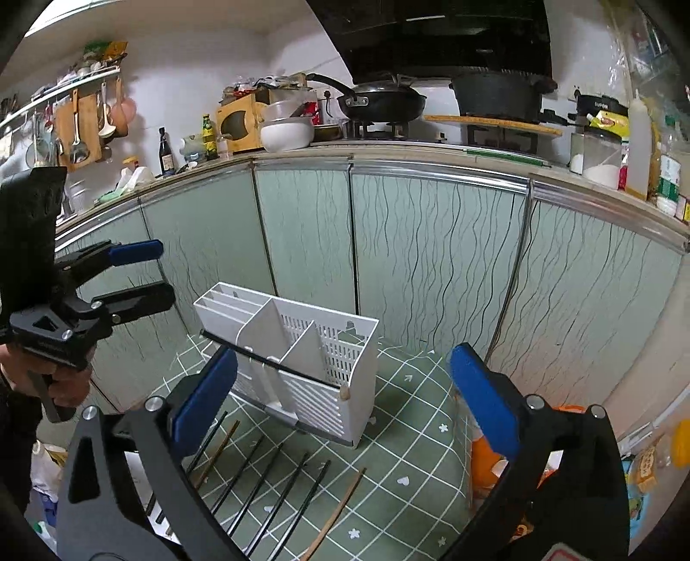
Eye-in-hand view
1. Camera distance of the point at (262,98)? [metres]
0.971 metres or so.
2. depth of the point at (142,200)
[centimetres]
I'd say 62.4 centimetres.
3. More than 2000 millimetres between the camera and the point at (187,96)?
No.
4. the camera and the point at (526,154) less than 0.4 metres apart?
No.
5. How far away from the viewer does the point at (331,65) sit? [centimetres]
The point at (331,65) sits about 108.5 centimetres away.
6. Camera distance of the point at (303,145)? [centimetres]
Approximately 81.0 centimetres.
